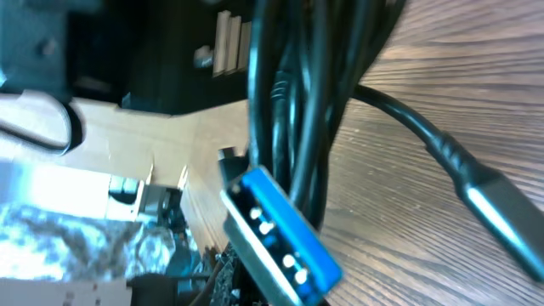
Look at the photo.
Question: which one closer to camera, the surface at <416, 95> or the surface at <299, 56>?
A) the surface at <416, 95> B) the surface at <299, 56>
Answer: B

Question: which one closer to camera, the surface at <48, 121> or the surface at <521, 128>?
A) the surface at <48, 121> B) the surface at <521, 128>
Answer: B

Question: which one closer to camera, the surface at <489, 136> or the surface at <178, 89>?
A) the surface at <489, 136> B) the surface at <178, 89>
Answer: B

Question: Looking at this photo, what's the depth of the surface at <505, 118>?
A) 171 mm B) 254 mm C) 77 mm D) 115 mm
Answer: A

Question: How distant is the surface at <505, 118> from the surface at <178, 89>?
A) 196 mm B) 274 mm
Answer: A

Question: Find the distance between the surface at <299, 56> and the surface at <48, 121>.
A) 1873 mm B) 877 mm
Answer: B

